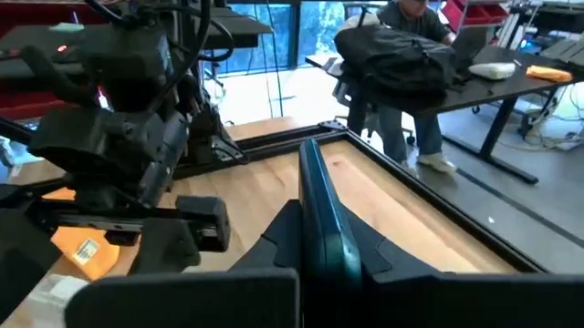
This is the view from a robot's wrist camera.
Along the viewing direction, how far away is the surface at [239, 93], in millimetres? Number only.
3220

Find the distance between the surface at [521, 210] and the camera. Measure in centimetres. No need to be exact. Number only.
183

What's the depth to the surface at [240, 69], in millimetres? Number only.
3578

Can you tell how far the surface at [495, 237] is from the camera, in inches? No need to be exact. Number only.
19

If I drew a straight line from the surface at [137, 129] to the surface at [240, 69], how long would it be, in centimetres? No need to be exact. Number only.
359

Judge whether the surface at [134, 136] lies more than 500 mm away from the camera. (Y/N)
N

